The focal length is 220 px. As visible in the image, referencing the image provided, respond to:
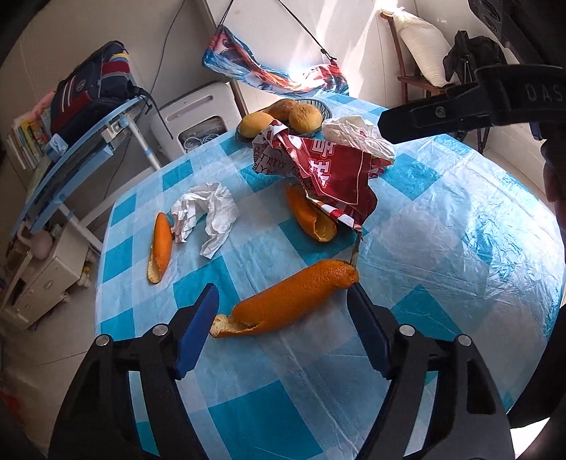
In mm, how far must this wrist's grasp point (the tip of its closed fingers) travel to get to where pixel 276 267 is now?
28

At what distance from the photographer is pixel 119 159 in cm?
83.0

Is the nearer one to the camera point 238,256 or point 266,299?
point 266,299

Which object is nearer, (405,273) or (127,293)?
(405,273)

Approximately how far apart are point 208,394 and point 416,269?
16.1 centimetres

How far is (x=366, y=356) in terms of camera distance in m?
0.102

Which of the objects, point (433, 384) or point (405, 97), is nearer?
point (433, 384)

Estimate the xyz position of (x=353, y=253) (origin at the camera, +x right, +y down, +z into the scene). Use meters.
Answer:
(0.050, 0.017, 0.146)

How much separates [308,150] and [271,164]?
0.040m

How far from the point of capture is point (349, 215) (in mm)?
156

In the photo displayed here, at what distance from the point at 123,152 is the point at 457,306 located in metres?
1.226

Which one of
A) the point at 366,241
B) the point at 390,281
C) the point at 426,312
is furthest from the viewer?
the point at 366,241

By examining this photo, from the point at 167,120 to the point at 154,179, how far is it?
52.3 centimetres

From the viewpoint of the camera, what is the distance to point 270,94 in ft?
2.495

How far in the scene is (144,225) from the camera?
0.781 feet

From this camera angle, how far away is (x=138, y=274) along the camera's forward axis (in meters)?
0.188

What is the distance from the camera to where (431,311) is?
105mm

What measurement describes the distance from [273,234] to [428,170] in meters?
0.168

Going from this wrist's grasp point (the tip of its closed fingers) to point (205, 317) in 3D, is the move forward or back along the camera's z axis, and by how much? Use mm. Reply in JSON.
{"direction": "back", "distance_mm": 36}

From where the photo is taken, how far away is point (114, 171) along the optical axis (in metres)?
0.855

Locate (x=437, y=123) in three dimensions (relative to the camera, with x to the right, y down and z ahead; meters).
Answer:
(0.066, -0.045, 0.066)

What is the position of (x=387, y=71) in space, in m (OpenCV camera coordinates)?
(0.572, -0.852, 0.840)

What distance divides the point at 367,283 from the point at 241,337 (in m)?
0.090

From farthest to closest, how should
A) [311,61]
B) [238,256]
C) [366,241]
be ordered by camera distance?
[311,61] > [238,256] > [366,241]

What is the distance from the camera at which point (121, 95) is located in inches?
17.08

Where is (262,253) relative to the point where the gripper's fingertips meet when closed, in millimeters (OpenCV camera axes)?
(-14, -16, 39)

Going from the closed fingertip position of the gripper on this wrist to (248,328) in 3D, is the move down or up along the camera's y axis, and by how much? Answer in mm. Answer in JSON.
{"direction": "down", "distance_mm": 23}
